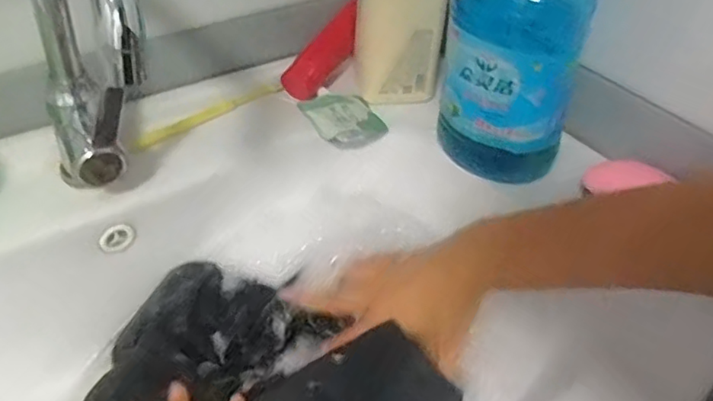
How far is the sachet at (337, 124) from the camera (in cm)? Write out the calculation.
Endpoints: (297, 103), (387, 132)
Physical span ≈ 9.4 cm
Span in pixels = √((387 - 297)² + (132 - 103)²) = 95 px
Focal length ≈ 610 px
Depth = focal length × physical span / span in pixels = 610 × 9.4 / 95 = 60.4 cm
